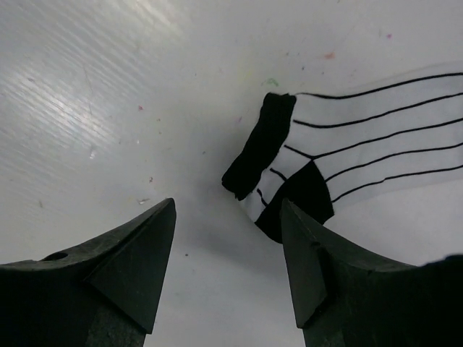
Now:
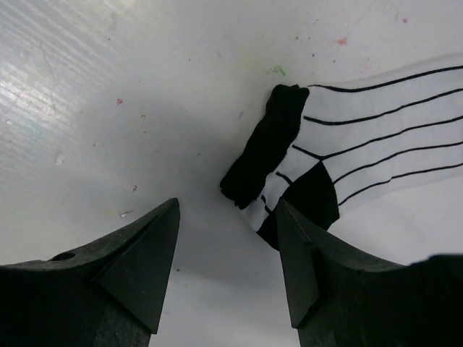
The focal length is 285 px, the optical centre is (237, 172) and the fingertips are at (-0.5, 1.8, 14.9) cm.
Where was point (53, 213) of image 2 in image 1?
[87, 198]
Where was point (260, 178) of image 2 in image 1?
[256, 174]
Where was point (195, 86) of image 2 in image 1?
[201, 95]
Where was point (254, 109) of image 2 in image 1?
[251, 115]
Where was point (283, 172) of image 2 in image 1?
[278, 169]
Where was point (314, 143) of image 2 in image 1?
[304, 144]
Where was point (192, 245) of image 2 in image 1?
[199, 233]
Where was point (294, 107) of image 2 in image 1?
[284, 112]
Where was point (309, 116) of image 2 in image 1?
[299, 119]
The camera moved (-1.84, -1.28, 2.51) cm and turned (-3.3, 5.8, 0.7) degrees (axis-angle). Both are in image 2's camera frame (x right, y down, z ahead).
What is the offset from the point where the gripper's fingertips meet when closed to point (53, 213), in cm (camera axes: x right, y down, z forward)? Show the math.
Match in image 1: (87, 198)
Lens distortion: small
With the camera's turn undone = (87, 198) rotated by (3.3, -5.8, -0.7) degrees = (49, 185)
Shift in y = 185 - 213 = -28 px
Pixels from centre = 185 - 172 = 13 px
Depth = (focal length * move down - pixels from centre * move ahead) / shift = (285 * (-1.28) - 13 * 2.51) / (-28) = (-364.8 - 32.63) / (-28) = -397.43 / (-28) = 14.2 cm
Right of the camera = (x - centre x) * depth / focal length = (53 - 237) * 14.2 / 285 = -9.2 cm
Down from the camera = (y - centre y) * depth / focal length = (213 - 172) * 14.2 / 285 = 2.0 cm
Offset = (right, down, depth) - fingertips = (-9.2, 2.0, 14.2) - (-0.5, 1.8, 14.9) = (-8.7, 0.2, -0.7) cm
Would the fingertips close on that exact spot? no
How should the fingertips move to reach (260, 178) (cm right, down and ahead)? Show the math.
Match in image 1: (256, 174)
Lens distortion: small
With the camera's turn undone = (256, 174) rotated by (3.3, -5.8, -0.7) degrees = (227, 158)
Shift in x = 227 - 260 = -33 px
Pixels from centre = 227 - 237 = -10 px
Depth = (focal length * move right - pixels from centre * move ahead) / shift = (285 * (-1.84) - (-10) * 2.51) / (-33) = (-524.4 - (-25.1)) / (-33) = -499.3 / (-33) = 15.1 cm
Right of the camera = (x - centre x) * depth / focal length = (260 - 237) * 15.1 / 285 = 1.2 cm
Down from the camera = (y - centre y) * depth / focal length = (178 - 172) * 15.1 / 285 = 0.3 cm
Offset = (right, down, depth) - fingertips = (1.2, 0.3, 15.1) - (-0.5, 1.8, 14.9) = (1.7, -1.5, 0.2) cm
Would the fingertips close on that exact spot? maybe
